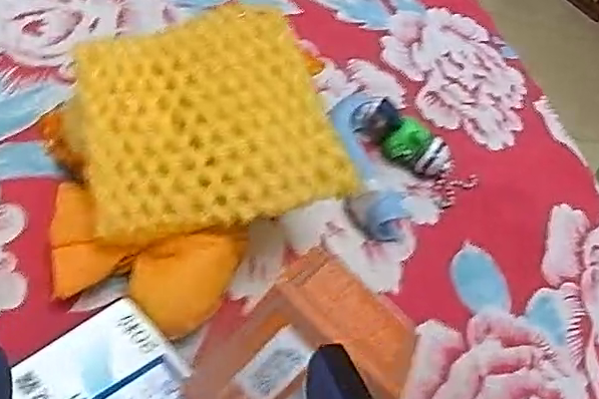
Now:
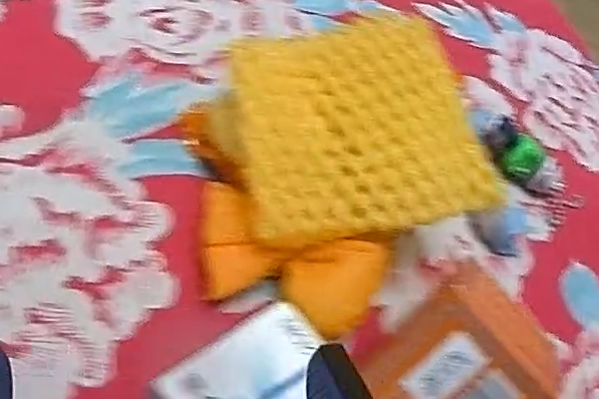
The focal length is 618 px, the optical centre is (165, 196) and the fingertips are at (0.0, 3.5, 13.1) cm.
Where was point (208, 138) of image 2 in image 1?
[62, 139]
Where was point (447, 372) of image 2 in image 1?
[277, 367]
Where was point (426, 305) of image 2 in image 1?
[264, 298]
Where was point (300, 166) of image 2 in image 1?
[140, 162]
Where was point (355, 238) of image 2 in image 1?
[198, 231]
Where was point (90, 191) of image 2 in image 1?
out of view
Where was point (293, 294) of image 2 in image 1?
[136, 290]
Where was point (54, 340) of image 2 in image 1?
out of view
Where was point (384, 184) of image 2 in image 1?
[226, 176]
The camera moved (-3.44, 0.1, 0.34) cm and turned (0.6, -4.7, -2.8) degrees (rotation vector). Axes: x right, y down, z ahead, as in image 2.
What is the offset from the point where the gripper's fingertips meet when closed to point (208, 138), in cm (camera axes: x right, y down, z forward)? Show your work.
In image 1: (62, 139)
Lens distortion: small
Without the rotation = (62, 139) rotated by (-0.6, 4.7, 2.8) degrees = (116, 142)
Shift in x = 116 - 208 = -92 px
Pixels from centre = 116 - 165 = -49 px
Depth = (focal length × move right - pixels from centre × move ahead) / shift = (618 × (-3.44) - (-49) × 0.34) / (-92) = (-2125.92 - (-16.66)) / (-92) = -2109.26 / (-92) = 22.9 cm
Right of the camera = (x - centre x) × depth / focal length = (208 - 165) × 22.9 / 618 = 1.6 cm
Down from the camera = (y - centre y) × depth / focal length = (138 - 196) × 22.9 / 618 = -2.1 cm
Offset = (right, down, depth) - fingertips = (1.6, -2.1, 22.9) - (0.0, 3.5, 13.1) = (1.6, -5.6, 9.8) cm
Between the fingers? no
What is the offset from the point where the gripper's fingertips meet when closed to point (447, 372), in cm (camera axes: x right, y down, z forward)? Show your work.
In image 1: (277, 367)
Lens distortion: too large to triangulate
Depth by eye ≈ 14.4 cm
Right of the camera ≈ 7.3 cm
Down from the camera ≈ 4.6 cm
Offset = (right, down, depth) - fingertips = (7.3, 4.6, 14.4) - (0.0, 3.5, 13.1) = (7.3, 1.1, 1.3) cm
Between the fingers? no
